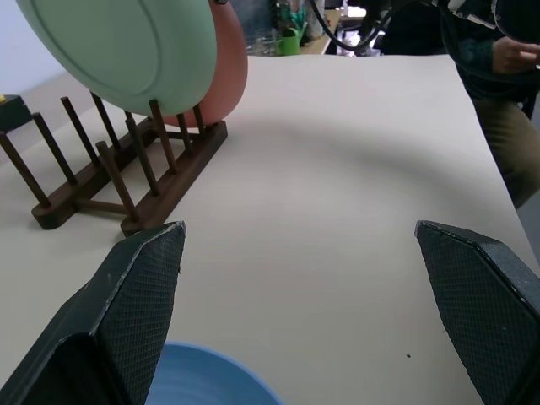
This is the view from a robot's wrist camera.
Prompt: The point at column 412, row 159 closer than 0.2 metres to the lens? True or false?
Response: false

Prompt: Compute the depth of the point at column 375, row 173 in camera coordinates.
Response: 0.35 metres

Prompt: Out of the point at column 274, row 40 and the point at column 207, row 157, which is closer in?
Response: the point at column 207, row 157

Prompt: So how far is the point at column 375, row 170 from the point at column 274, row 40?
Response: 0.94 metres

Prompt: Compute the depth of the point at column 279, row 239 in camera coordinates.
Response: 0.29 metres

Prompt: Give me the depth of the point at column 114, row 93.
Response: 0.31 metres

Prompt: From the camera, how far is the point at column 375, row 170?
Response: 0.36 metres

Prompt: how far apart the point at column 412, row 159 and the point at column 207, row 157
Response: 0.23 metres

